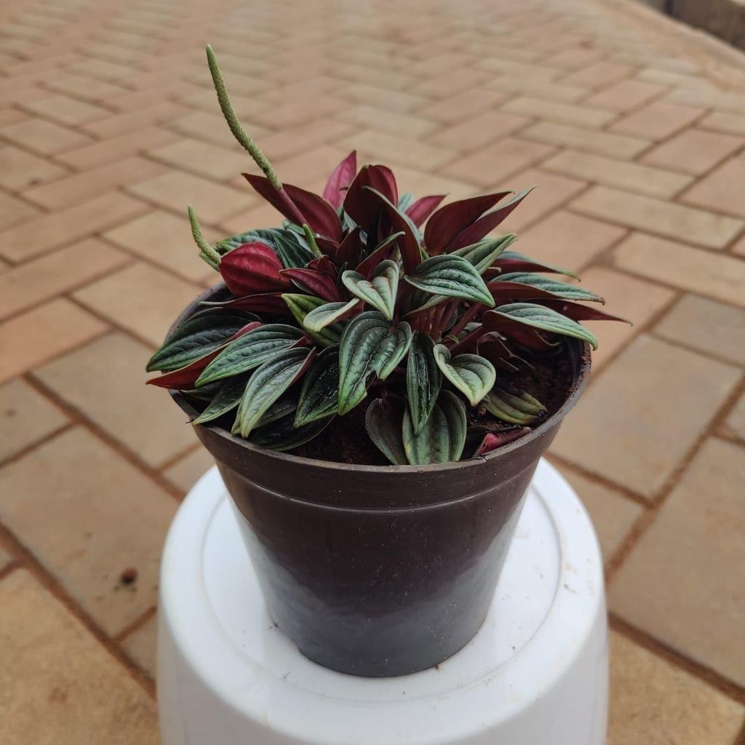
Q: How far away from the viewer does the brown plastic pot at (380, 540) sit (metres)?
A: Around 0.423 m.
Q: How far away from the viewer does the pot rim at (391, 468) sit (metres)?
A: Around 0.399 m.
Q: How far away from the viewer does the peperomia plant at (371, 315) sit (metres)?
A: Around 0.414 m.
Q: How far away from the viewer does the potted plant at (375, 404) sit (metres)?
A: Around 0.431 m.
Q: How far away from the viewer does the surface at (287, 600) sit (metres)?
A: Around 0.472 m.
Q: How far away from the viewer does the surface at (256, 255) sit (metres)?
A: Around 0.439 m.
